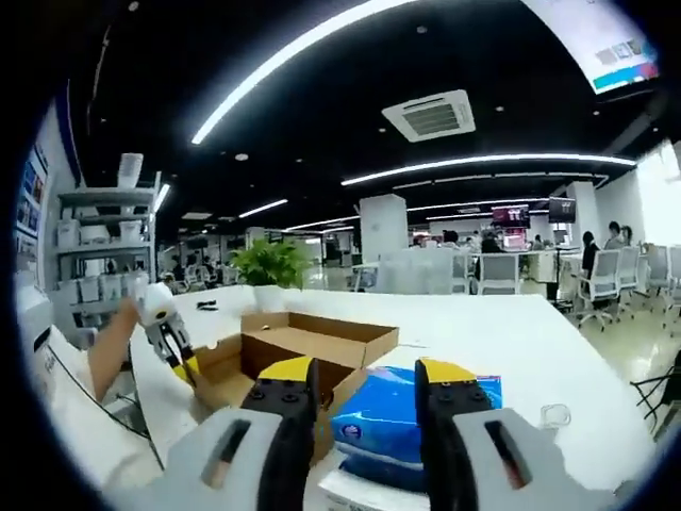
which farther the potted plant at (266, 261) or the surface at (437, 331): the potted plant at (266, 261)
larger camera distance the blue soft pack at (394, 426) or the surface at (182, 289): the surface at (182, 289)
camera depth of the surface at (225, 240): 17ft
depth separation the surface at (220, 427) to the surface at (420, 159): 12ft
